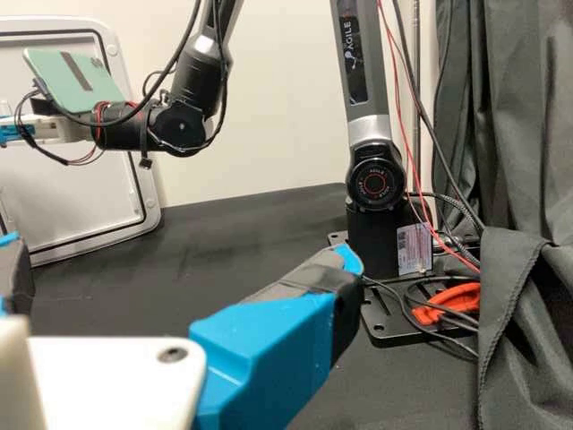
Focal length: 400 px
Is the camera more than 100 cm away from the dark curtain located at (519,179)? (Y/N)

N

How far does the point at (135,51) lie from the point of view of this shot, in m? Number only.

0.737

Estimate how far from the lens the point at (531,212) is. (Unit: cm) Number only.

57.6

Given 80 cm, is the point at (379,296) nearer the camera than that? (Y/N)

Y

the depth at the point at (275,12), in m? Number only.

0.753

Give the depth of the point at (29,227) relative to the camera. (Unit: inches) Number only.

25.0

